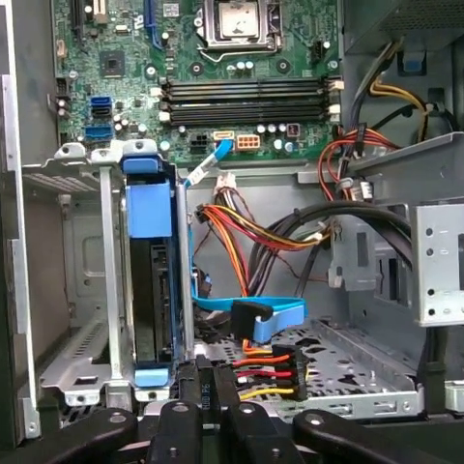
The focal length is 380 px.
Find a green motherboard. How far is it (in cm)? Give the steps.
Location: (141, 53)
Opposite edges: (57, 82), (327, 82)
Apparent size = 327 - 57 = 270 px
Actual size ≈ 22.8 cm
Distance from the camera = focal length × actual size / apparent size = 380 × 22.8 / 270 = 32.1 cm
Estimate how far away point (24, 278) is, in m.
0.181
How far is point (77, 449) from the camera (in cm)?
9.5
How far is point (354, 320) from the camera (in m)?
0.337
